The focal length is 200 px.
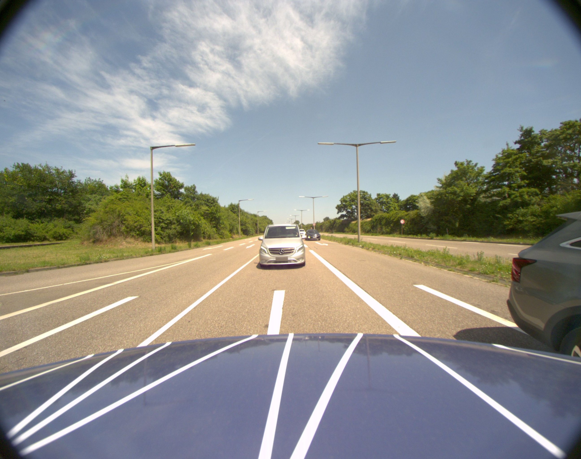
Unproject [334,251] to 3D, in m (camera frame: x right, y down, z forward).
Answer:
(3.04, 1.41, 14.50)

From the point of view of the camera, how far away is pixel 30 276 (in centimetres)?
921

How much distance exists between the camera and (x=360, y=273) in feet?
24.5

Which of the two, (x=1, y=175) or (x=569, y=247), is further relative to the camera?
(x=1, y=175)

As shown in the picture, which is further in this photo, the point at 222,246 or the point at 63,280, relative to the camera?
the point at 222,246

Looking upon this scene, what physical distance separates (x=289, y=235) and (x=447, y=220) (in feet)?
81.6

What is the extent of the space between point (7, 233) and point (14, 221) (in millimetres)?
3383

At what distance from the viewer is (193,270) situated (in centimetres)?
921

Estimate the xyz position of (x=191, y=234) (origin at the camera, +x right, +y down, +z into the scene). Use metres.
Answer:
(-13.18, 0.43, 26.81)

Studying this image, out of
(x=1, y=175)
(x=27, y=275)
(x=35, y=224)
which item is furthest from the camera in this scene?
(x=1, y=175)

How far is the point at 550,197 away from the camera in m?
17.2

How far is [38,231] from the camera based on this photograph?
2938cm

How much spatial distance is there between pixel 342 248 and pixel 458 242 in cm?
1109

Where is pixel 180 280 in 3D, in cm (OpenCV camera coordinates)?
(-393, 174, 722)

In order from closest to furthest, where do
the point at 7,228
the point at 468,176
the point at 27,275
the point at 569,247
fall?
the point at 569,247, the point at 27,275, the point at 468,176, the point at 7,228

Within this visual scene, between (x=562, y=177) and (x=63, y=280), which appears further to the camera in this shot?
(x=562, y=177)

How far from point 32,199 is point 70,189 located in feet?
16.4

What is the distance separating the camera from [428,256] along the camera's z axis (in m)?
9.31

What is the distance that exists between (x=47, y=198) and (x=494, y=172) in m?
63.5

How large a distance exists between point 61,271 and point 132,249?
9.09m

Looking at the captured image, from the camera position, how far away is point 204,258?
13309mm

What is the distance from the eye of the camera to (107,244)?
19.9m

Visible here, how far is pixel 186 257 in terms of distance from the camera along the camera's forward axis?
14099mm
